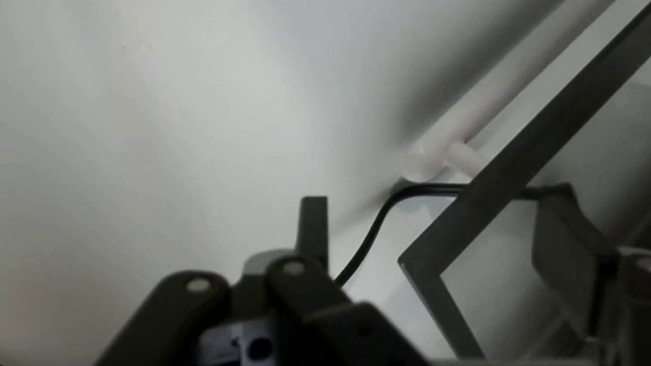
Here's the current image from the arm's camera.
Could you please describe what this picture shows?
A close view from a gripper shows its dark fingers at the bottom, a pale surface, a black cable, an angled dark frame and a pale rounded bar.
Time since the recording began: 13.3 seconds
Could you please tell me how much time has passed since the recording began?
13.3 seconds
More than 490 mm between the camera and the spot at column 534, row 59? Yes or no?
no
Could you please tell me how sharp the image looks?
Rather soft and blurry
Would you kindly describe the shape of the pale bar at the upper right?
Long, straight and rounded
